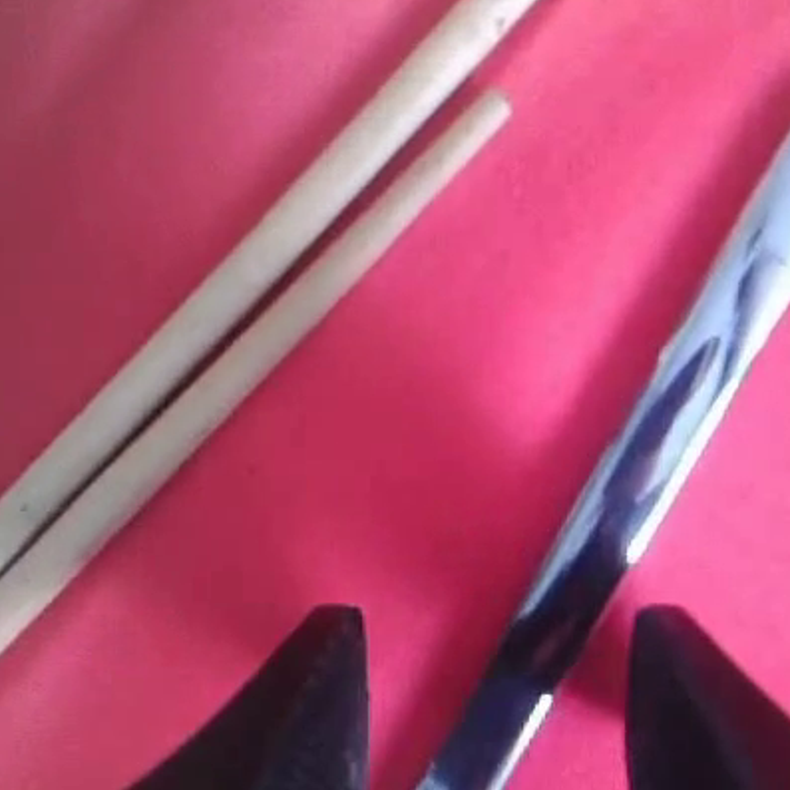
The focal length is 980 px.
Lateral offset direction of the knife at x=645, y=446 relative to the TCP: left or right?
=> right
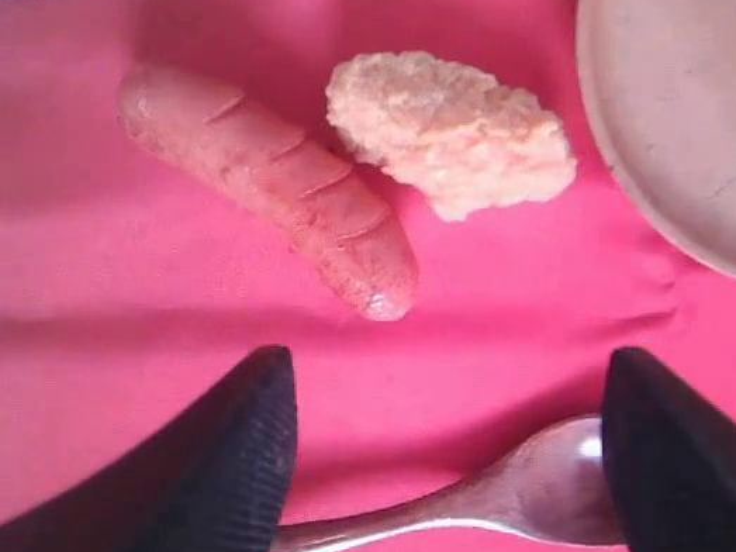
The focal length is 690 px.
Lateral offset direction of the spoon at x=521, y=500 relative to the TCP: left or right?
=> right
